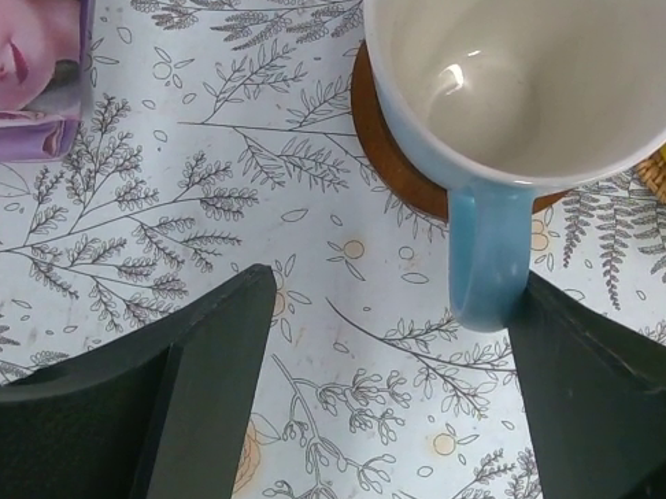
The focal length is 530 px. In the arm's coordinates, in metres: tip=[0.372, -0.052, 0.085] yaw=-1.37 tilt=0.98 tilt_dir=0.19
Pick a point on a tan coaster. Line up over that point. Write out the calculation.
Tan coaster: pixel (392, 166)
Going straight down, the gripper lands at: (387, 273)
Error right in the image ≈ 0.002 m
Error up in the image ≈ 0.044 m
Image right, in the arm's axes = (cos(yaw), sin(yaw)) = (cos(-1.37), sin(-1.37)) = (0.199, -0.980)
Image up, in the arm's axes = (-sin(yaw), cos(yaw)) = (0.980, 0.199)
Move = error right × image right + error up × image up = 0.002 × (0.199, -0.980) + 0.044 × (0.980, 0.199) = (0.044, 0.007) m
Target = tip + move = (0.372, -0.052) + (0.044, 0.007) = (0.416, -0.045) m
Length of the move = √(0.044² + 0.007²) = 0.045 m
Lined up to begin with (within 0.02 m)? 0.045 ≥ 0.02, so no
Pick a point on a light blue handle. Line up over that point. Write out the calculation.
Light blue handle: pixel (489, 217)
Going straight down, the gripper lands at: (387, 273)
Error right in the image ≈ 0.024 m
Error up in the image ≈ 0.014 m
Image right, in the arm's axes = (cos(yaw), sin(yaw)) = (cos(-1.37), sin(-1.37)) = (0.199, -0.980)
Image up, in the arm's axes = (-sin(yaw), cos(yaw)) = (0.980, 0.199)
Move = error right × image right + error up × image up = 0.024 × (0.199, -0.980) + 0.014 × (0.980, 0.199) = (0.018, -0.021) m
Target = tip + move = (0.372, -0.052) + (0.018, -0.021) = (0.390, -0.073) m
Length of the move = √(0.018² + (-0.021)²) = 0.028 m
Lined up to begin with (within 0.02 m)? 0.028 ≥ 0.02, so no
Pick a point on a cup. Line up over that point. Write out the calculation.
Cup: pixel (541, 8)
Going straight down, the gripper lands at: (387, 273)
Error right in the image ≈ 0.051 m
Error up in the image ≈ 0.089 m
Image right, in the arm's axes = (cos(yaw), sin(yaw)) = (cos(-1.37), sin(-1.37)) = (0.199, -0.980)
Image up, in the arm's axes = (-sin(yaw), cos(yaw)) = (0.980, 0.199)
Move = error right × image right + error up × image up = 0.051 × (0.199, -0.980) + 0.089 × (0.980, 0.199) = (0.097, -0.032) m
Target = tip + move = (0.372, -0.052) + (0.097, -0.032) = (0.469, -0.084) m
Length of the move = √(0.097² + (-0.032)²) = 0.102 m
Lined up to begin with (within 0.02 m)? 0.102 ≥ 0.02, so no
